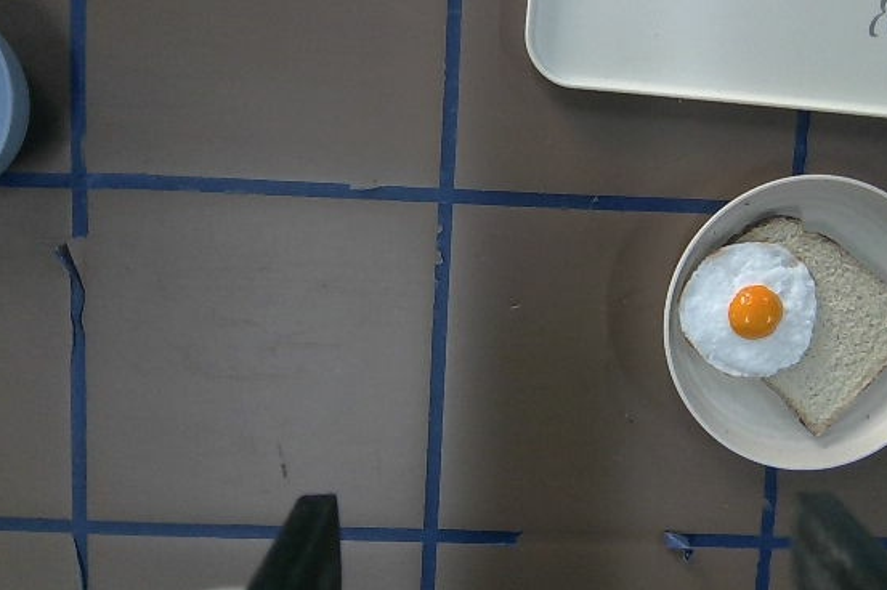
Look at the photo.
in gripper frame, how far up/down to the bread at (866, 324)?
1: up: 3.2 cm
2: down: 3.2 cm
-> 2
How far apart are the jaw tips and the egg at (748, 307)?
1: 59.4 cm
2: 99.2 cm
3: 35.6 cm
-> 3
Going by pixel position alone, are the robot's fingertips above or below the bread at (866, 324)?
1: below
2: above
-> 1
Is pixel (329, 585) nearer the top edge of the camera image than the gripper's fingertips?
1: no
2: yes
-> 1
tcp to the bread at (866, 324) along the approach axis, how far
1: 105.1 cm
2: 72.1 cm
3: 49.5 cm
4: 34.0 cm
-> 4
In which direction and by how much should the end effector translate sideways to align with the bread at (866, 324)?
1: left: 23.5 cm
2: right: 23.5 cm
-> 2
